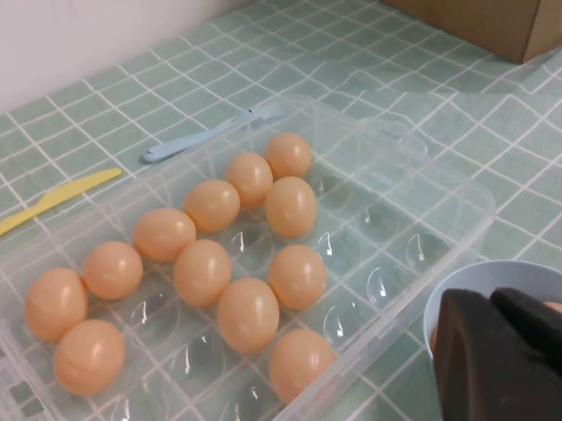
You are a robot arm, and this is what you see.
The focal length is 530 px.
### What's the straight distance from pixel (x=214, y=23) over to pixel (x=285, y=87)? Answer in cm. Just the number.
22

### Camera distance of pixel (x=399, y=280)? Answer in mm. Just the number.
402

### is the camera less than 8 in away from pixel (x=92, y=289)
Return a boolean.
False

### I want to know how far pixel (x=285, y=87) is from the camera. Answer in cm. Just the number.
63

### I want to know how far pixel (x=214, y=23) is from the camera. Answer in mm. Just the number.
775

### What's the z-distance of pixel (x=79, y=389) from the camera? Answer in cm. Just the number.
33

